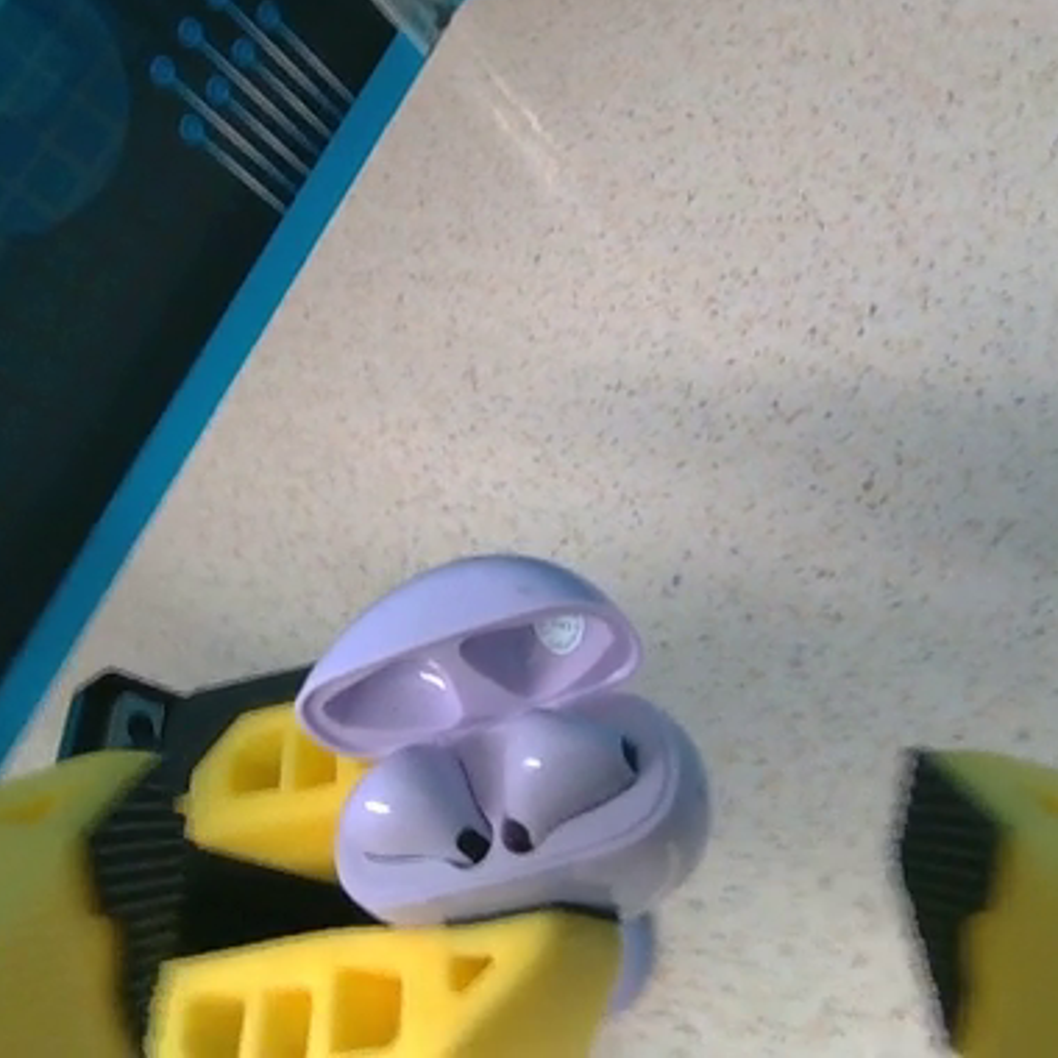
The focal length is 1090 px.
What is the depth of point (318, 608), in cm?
56.4
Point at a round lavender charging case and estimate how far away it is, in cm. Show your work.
Pixel: (527, 786)
Edges: (456, 564), (542, 907)
Size in the image = sqrt((542 - 456)^2 + (907 - 564)^2) = 354 px
Actual size: about 4.4 cm
Distance = focal length * actual size / size in the image = 1090 * 4.4 / 354 = 13.5 cm
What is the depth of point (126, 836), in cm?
8.6
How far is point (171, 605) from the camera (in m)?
0.64
